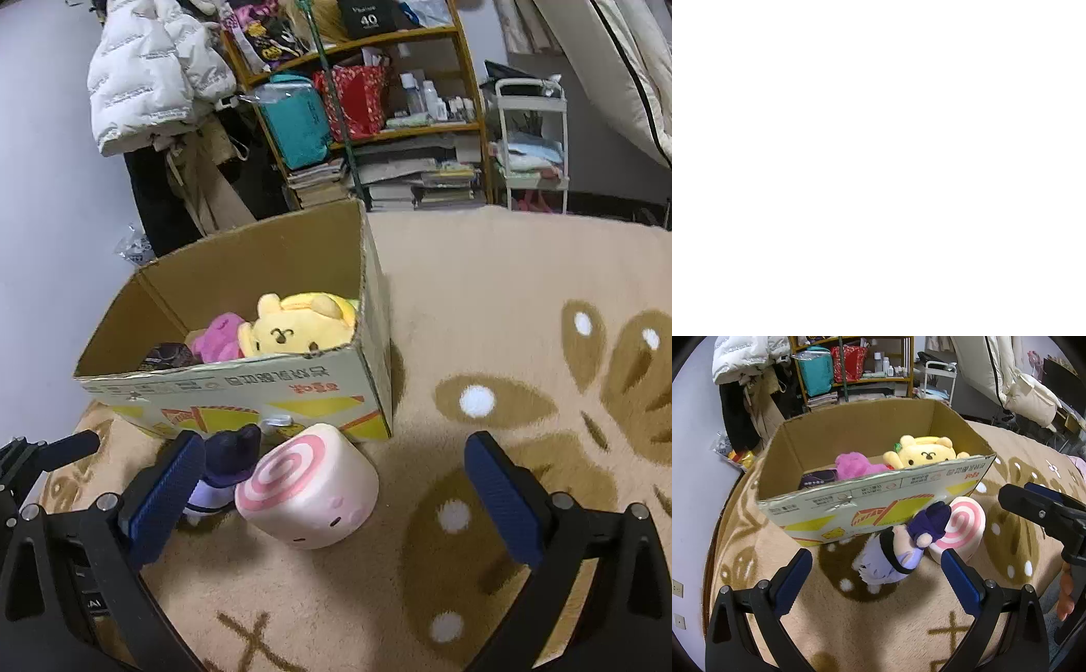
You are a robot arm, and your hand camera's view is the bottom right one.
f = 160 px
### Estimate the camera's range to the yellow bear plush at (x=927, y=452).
18.4 cm.

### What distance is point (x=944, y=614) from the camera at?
14.7 cm.

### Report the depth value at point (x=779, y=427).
16.6 cm.

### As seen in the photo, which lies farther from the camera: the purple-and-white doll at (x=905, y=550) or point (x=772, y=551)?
Point (x=772, y=551).

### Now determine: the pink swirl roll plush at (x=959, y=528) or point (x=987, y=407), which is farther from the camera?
Point (x=987, y=407).

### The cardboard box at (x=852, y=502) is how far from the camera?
13.3 cm.

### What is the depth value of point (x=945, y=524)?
13.8 cm.

